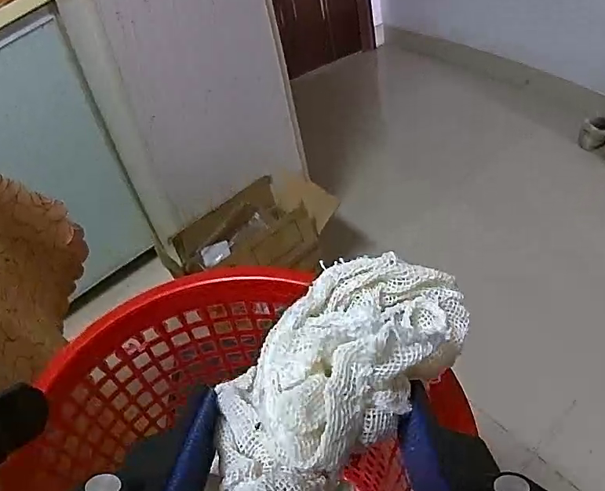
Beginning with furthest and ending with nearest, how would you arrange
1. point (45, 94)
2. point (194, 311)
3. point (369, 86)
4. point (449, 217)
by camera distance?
point (369, 86) → point (449, 217) → point (45, 94) → point (194, 311)

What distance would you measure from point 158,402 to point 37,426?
0.131 meters

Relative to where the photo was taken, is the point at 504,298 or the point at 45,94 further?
the point at 504,298

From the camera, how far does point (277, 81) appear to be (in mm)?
902

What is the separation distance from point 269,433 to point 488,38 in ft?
6.318

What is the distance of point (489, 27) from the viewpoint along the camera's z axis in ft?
5.352

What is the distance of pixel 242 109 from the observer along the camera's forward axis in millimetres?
886

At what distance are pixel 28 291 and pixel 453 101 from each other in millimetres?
1530

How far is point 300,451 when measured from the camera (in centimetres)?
9.8

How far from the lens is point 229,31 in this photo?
787mm

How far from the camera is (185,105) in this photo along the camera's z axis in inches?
31.98

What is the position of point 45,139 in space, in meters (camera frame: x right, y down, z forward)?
(-0.548, -0.234, 0.913)

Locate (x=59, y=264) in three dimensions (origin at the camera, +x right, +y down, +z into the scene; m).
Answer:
(-0.336, 0.022, 0.609)

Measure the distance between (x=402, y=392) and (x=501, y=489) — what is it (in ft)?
0.117

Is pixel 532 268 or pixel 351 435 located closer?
pixel 351 435

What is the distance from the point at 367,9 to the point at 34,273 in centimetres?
192.1

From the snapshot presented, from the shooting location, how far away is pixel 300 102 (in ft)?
5.909

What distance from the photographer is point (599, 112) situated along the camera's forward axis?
4.638ft

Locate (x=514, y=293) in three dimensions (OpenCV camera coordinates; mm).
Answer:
(468, 102, 993)

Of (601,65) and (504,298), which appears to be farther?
(601,65)

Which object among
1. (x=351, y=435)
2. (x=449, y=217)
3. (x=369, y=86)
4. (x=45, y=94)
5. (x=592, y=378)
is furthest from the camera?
(x=369, y=86)

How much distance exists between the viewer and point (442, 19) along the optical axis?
1.796 m

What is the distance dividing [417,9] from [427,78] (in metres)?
0.371
